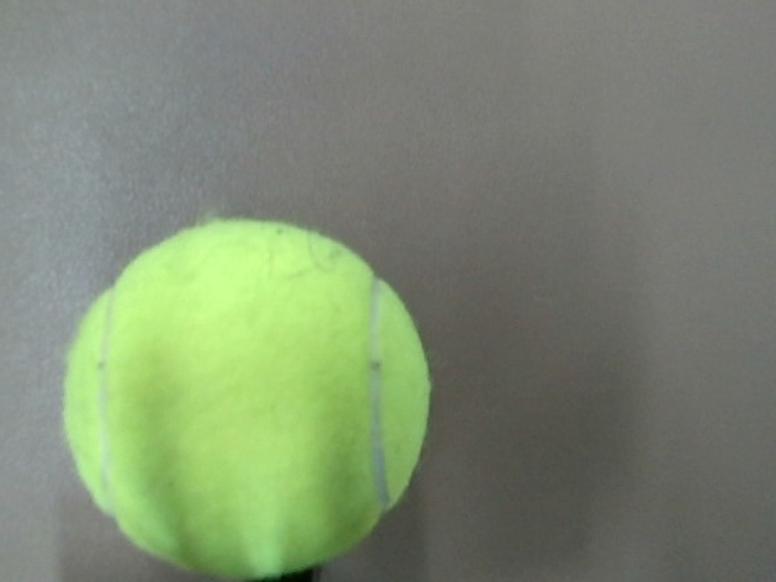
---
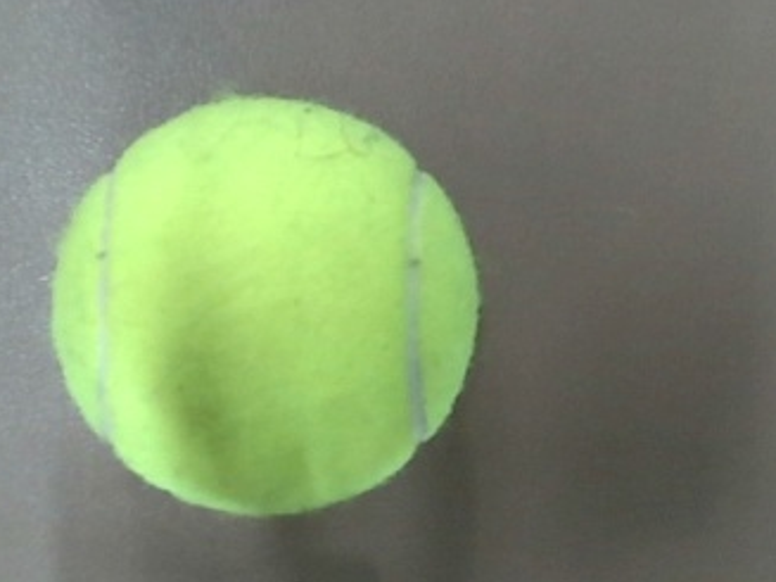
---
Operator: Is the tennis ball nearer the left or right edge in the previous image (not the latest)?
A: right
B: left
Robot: B
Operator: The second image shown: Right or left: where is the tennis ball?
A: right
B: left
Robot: B
